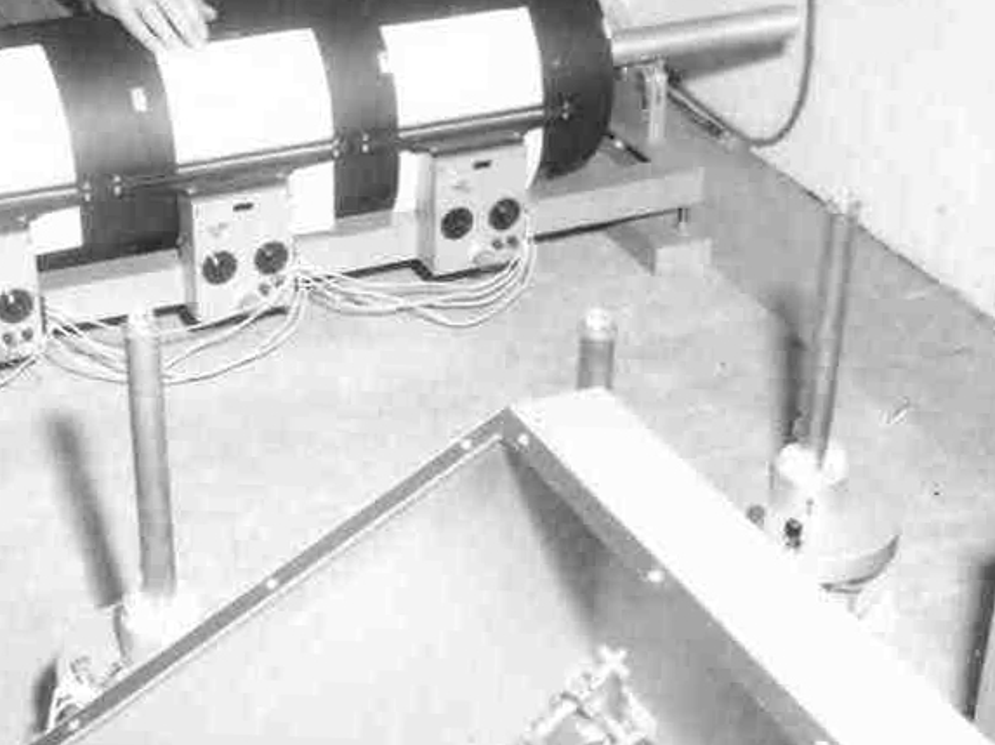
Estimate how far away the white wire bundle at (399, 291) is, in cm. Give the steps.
Opposite edges: (297, 303), (534, 273)
Physical size ≈ 34.6 cm
Size in the image = √((534 - 297)² + (303 - 273)²) = 239 px
Focal length ≈ 1730 px
Distance = focal length × physical size / size in the image = 1730 × 34.6 / 239 = 250.5 cm
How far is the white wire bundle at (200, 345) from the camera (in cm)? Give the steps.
Opposite edges: (43, 360), (307, 314)
Physical size ≈ 37.1 cm
Size in the image = √((307 - 43)² + (360 - 314)²) = 268 px
Distance = focal length × physical size / size in the image = 1730 × 37.1 / 268 = 239.5 cm
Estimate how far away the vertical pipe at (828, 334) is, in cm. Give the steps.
Opposite edges: (845, 202), (809, 456)
Physical size ≈ 25.5 cm
Size in the image = √((845 - 809)² + (456 - 202)²) = 257 px
Distance = focal length × physical size / size in the image = 1730 × 25.5 / 257 = 171.7 cm
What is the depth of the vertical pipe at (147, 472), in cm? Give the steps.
Opposite edges: (140, 314), (160, 598)
Physical size ≈ 22.3 cm
Size in the image = √((160 - 140)² + (598 - 314)²) = 285 px
Distance = focal length × physical size / size in the image = 1730 × 22.3 / 285 = 135.4 cm
